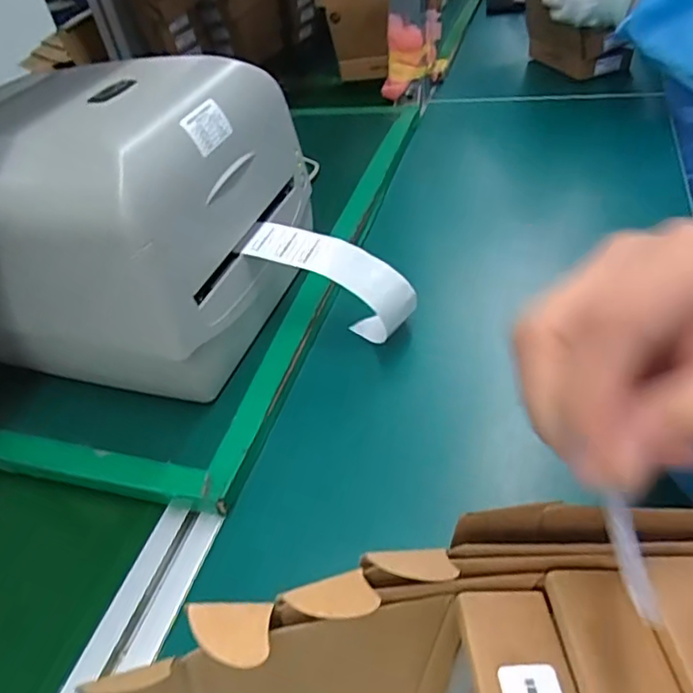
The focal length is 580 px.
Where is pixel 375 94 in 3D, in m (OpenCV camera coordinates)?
(0.041, -0.362, 0.825)

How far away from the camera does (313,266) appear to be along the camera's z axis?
397 millimetres

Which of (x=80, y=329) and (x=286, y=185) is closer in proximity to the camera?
(x=80, y=329)

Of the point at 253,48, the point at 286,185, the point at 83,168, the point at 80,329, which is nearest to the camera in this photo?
the point at 83,168

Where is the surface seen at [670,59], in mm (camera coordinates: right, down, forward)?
(338, -301, 599)

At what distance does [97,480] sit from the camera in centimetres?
37.2

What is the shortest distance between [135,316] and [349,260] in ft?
0.501

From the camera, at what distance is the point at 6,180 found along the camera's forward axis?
1.066 feet

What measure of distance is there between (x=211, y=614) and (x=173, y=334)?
215mm

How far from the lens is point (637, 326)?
0.466 feet

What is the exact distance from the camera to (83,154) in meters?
0.317

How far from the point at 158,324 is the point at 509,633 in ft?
0.841

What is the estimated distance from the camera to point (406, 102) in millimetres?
752

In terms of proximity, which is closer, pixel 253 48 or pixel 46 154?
pixel 46 154

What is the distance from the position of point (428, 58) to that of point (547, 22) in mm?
151

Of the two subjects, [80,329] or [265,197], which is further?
[265,197]

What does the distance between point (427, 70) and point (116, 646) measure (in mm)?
709

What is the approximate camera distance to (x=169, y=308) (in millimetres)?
339

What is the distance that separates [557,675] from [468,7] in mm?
1100

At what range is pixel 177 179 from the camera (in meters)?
0.332

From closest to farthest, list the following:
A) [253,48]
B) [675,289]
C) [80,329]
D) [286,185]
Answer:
[675,289]
[80,329]
[286,185]
[253,48]

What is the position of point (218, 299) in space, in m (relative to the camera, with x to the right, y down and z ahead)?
(-0.085, -0.031, 0.380)

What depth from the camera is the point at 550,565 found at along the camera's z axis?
176 mm
